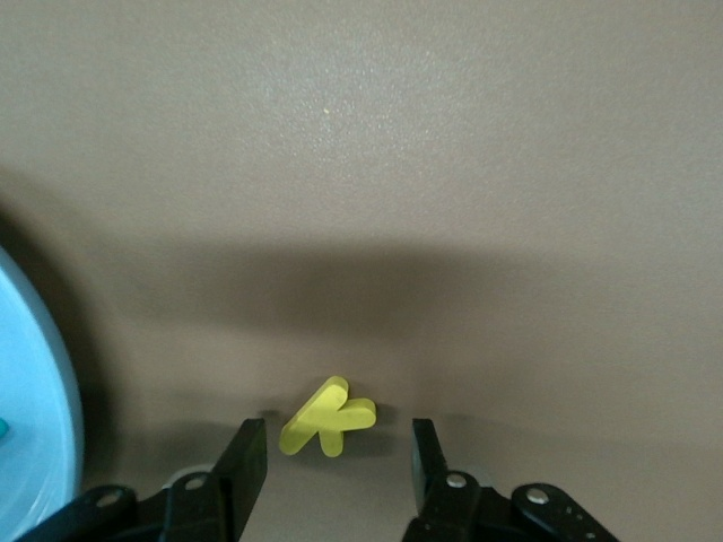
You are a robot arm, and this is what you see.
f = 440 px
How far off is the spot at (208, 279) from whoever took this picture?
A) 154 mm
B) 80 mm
A
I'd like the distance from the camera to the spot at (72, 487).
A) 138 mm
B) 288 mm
A
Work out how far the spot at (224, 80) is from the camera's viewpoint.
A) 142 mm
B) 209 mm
A
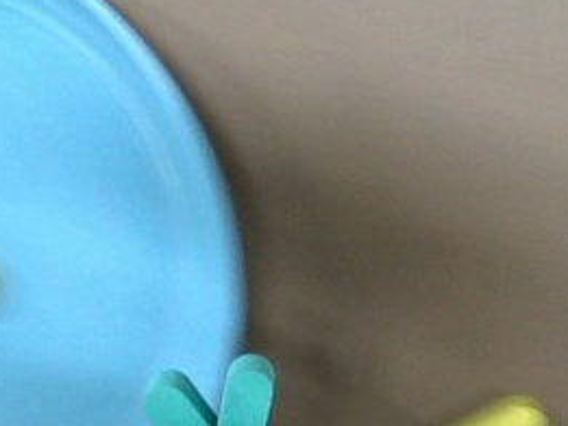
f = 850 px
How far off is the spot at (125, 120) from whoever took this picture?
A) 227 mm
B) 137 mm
A
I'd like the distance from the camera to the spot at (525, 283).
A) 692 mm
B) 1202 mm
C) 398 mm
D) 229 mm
D
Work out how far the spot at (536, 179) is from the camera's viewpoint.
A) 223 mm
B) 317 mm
A
